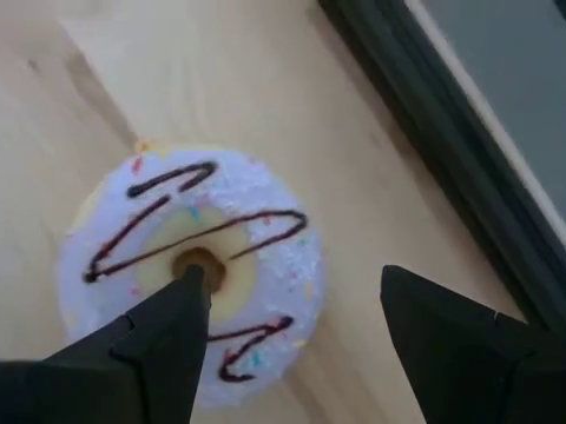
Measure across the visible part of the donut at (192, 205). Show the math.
Actual size ≈ 8.2 cm
Opposite edges: (80, 210), (314, 325)
Apparent size = √((314 − 80)² + (325 − 210)²) = 261 px
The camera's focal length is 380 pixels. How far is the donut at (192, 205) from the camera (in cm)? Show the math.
Distance from the camera = focal length × actual size ÷ apparent size = 380 × 8.2 ÷ 261 = 11.9 cm
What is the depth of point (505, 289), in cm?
16.3
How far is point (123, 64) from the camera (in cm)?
14.1
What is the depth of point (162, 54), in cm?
14.4
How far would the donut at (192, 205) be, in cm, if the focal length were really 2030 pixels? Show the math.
Distance from the camera = focal length × actual size ÷ apparent size = 2030 × 8.2 ÷ 261 = 63.8 cm
